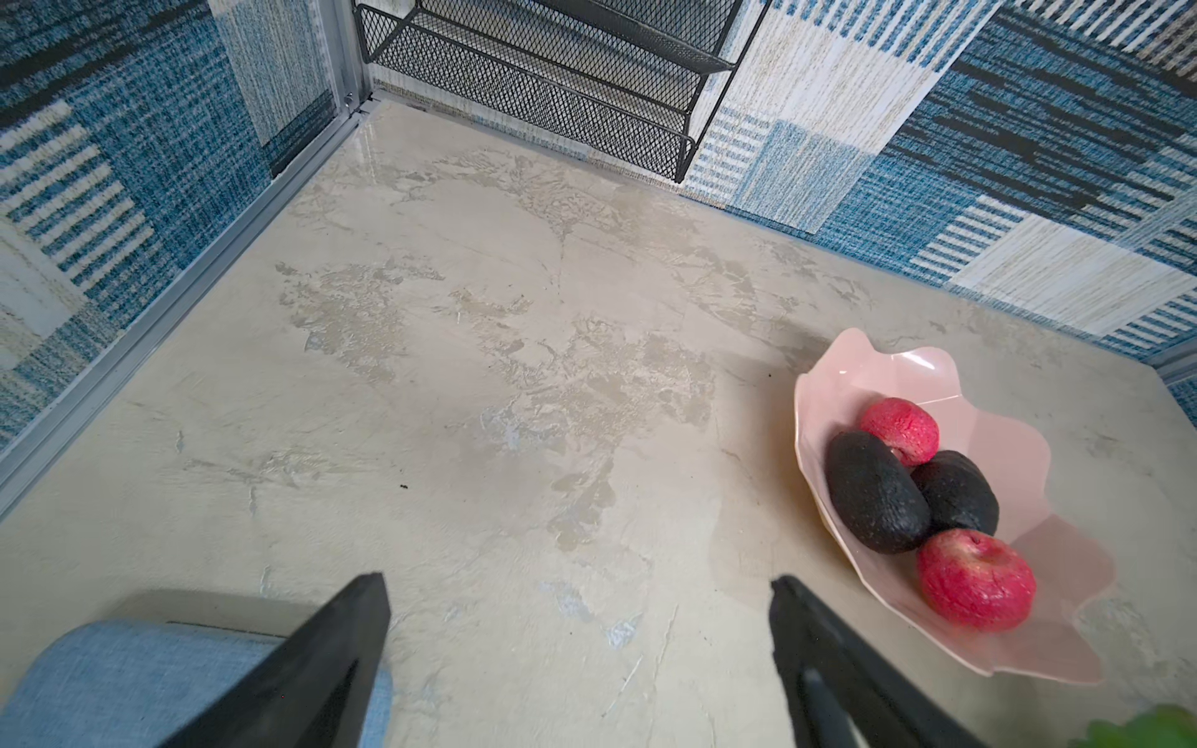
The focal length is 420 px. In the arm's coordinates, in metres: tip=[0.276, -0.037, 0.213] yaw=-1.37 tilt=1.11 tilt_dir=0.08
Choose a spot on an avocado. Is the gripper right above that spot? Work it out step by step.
Avocado: pixel (879, 502)
Spot straight below the gripper: (493, 657)
Offset right in the picture ≈ 0.267 m
Offset up in the picture ≈ 0.087 m
Picture right, in the arm's axes = (cos(yaw), sin(yaw)) = (cos(-1.37), sin(-1.37)) = (0.199, -0.980)
Picture up, in the arm's axes = (-sin(yaw), cos(yaw)) = (0.980, 0.199)
Move = offset right * picture right + offset up * picture up = 0.267 * (0.199, -0.980) + 0.087 * (0.980, 0.199) = (0.138, -0.244) m
New position = tip + move = (0.276, -0.037) + (0.138, -0.244) = (0.414, -0.281) m
Distance to move = sqrt(0.138^2 + (-0.244)^2) = 0.280 m
Lined up (within 0.02 m)? 0.280 >= 0.02, so no
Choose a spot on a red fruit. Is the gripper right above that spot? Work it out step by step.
Red fruit: pixel (979, 580)
Spot straight below the gripper: (493, 657)
Offset right in the picture ≈ 0.294 m
Offset up in the picture ≈ 0.034 m
Picture right, in the arm's axes = (cos(yaw), sin(yaw)) = (cos(-1.37), sin(-1.37)) = (0.199, -0.980)
Picture up, in the arm's axes = (-sin(yaw), cos(yaw)) = (0.980, 0.199)
Move = offset right * picture right + offset up * picture up = 0.294 * (0.199, -0.980) + 0.034 * (0.980, 0.199) = (0.092, -0.281) m
New position = tip + move = (0.276, -0.037) + (0.092, -0.281) = (0.368, -0.318) m
Distance to move = sqrt(0.092^2 + (-0.281)^2) = 0.296 m
Lined up (within 0.02 m)? 0.296 >= 0.02, so no
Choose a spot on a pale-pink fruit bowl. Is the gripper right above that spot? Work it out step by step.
Pale-pink fruit bowl: pixel (858, 375)
Spot straight below the gripper: (493, 657)
Offset right in the picture ≈ 0.311 m
Offset up in the picture ≈ 0.202 m
Picture right, in the arm's axes = (cos(yaw), sin(yaw)) = (cos(-1.37), sin(-1.37)) = (0.199, -0.980)
Picture up, in the arm's axes = (-sin(yaw), cos(yaw)) = (0.980, 0.199)
Move = offset right * picture right + offset up * picture up = 0.311 * (0.199, -0.980) + 0.202 * (0.980, 0.199) = (0.260, -0.265) m
New position = tip + move = (0.276, -0.037) + (0.260, -0.265) = (0.536, -0.302) m
Distance to move = sqrt(0.260^2 + (-0.265)^2) = 0.371 m
Lined up (within 0.02 m)? 0.371 >= 0.02, so no
